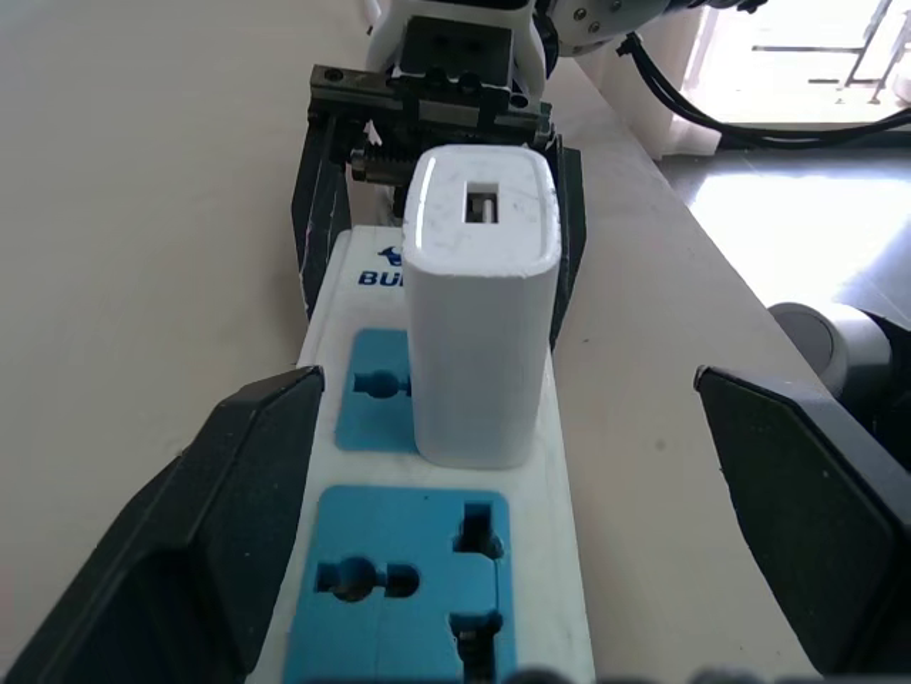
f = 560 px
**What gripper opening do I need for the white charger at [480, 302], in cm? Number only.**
2.4

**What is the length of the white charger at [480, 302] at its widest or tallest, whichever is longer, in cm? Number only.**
6.3

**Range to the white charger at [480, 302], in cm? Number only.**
8.7

